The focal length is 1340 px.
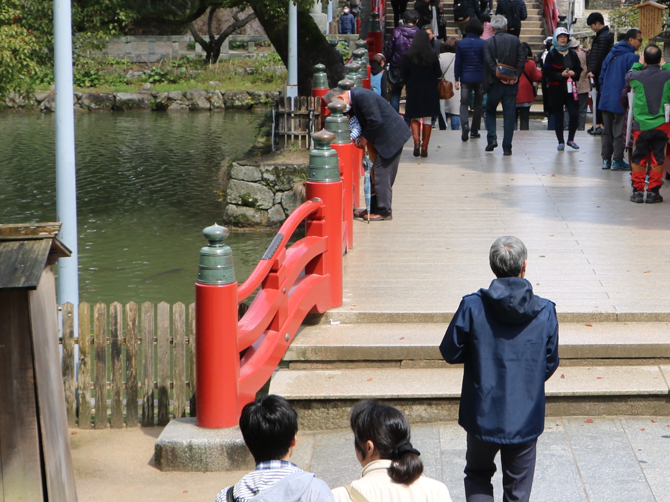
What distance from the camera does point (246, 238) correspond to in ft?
73.1

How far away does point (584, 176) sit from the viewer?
1744cm

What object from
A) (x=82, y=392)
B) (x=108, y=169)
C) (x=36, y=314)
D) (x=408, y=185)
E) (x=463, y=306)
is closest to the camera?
(x=463, y=306)

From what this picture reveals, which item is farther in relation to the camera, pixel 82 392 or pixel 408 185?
pixel 408 185

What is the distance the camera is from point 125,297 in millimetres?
18201

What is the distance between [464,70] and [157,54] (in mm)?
27385

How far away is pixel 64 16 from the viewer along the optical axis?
11.5 m

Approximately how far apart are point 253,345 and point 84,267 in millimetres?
11117

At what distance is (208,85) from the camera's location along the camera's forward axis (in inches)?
1709

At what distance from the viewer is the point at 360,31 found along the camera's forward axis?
3415cm

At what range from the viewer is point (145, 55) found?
4584 cm

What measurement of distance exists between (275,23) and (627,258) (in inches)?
579

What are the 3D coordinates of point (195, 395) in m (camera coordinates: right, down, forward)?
(-0.91, 0.96, 9.24)

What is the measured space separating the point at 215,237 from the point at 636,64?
8.62m

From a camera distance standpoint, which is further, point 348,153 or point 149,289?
point 149,289

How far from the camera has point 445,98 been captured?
21.1 meters

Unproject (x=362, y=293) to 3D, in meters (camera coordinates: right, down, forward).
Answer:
(0.24, 0.35, 11.33)

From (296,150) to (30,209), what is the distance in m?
5.13

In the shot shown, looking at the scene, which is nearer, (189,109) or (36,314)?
(36,314)

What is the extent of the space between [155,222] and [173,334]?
13888 millimetres

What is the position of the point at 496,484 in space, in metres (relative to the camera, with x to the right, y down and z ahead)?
(0.98, 1.41, 8.17)

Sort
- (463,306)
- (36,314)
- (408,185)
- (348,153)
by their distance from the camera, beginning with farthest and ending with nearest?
(408,185)
(348,153)
(36,314)
(463,306)

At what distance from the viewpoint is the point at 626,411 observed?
9406 mm
